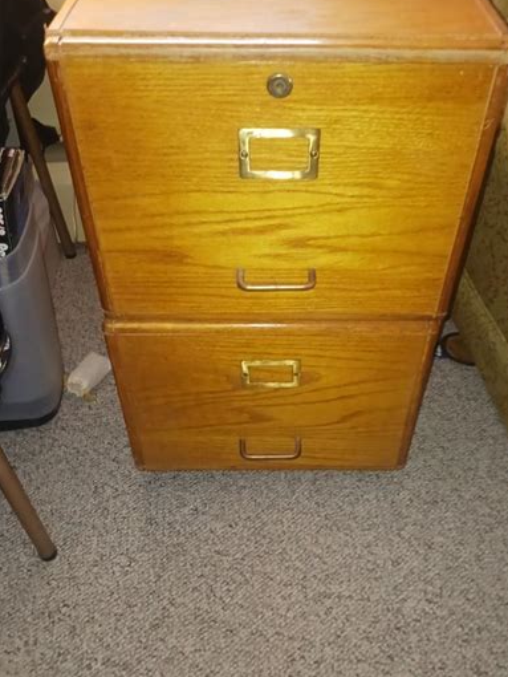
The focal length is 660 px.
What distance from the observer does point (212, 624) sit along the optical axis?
2.82 ft

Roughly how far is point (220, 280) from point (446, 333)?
2.07ft

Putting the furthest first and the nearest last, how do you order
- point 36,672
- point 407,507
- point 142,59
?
1. point 407,507
2. point 36,672
3. point 142,59

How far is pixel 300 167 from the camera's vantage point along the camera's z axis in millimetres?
623

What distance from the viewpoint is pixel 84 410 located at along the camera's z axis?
1109mm

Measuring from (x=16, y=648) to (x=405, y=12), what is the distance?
843mm

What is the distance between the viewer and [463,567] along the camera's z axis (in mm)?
909

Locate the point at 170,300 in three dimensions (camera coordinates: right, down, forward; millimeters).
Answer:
(-94, -43, 742)

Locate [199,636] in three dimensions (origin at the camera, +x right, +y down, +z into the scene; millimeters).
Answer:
(-68, 375, 848)

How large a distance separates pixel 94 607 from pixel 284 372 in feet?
1.30

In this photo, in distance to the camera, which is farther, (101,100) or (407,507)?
(407,507)

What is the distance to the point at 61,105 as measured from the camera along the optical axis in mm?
589

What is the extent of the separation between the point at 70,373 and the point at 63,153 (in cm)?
45

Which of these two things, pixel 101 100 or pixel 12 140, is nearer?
pixel 101 100

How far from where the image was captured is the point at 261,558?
923mm

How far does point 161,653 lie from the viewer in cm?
83

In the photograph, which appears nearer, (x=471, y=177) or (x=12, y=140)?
(x=471, y=177)

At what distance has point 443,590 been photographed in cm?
89

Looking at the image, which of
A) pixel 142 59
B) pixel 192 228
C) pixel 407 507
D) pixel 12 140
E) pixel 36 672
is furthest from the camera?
pixel 12 140

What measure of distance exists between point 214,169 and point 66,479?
0.59 m

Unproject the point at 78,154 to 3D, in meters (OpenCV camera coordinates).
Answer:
(-0.17, -0.17, 0.62)

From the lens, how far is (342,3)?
0.60 m

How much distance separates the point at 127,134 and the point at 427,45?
28 centimetres
